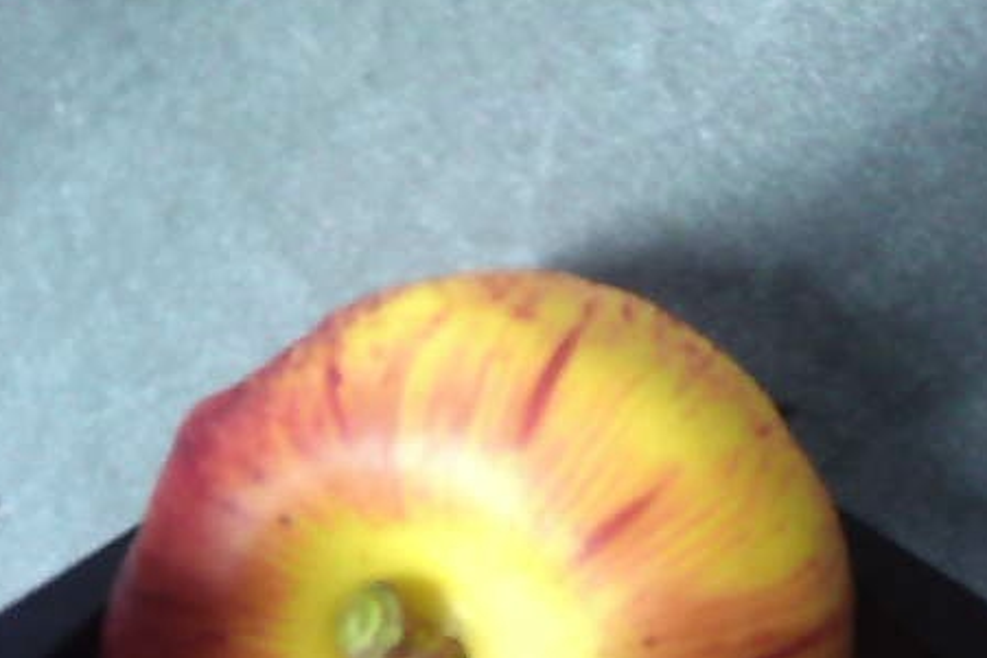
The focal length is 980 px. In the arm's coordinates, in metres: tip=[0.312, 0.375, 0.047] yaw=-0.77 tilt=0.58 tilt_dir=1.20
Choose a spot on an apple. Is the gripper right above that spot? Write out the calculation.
Apple: at (497, 571)
Where the gripper would land: (500, 519)
Error right in the image ≈ 0.011 m
Error up in the image ≈ 0.000 m
Image right, in the arm's axes = (cos(yaw), sin(yaw)) = (cos(-0.77), sin(-0.77)) = (0.718, -0.696)
Image up, in the arm's axes = (-sin(yaw), cos(yaw)) = (0.696, 0.718)
Move = error right * image right + error up * image up = 0.011 * (0.718, -0.696) + 0.000 * (0.696, 0.718) = (0.008, -0.008) m
New position = tip + move = (0.312, 0.375) + (0.008, -0.008) = (0.320, 0.367) m
Length of the move = sqrt(0.008^2 + (-0.008)^2) = 0.011 m
Lined up (within 0.02 m)? 0.011 < 0.02, so yes
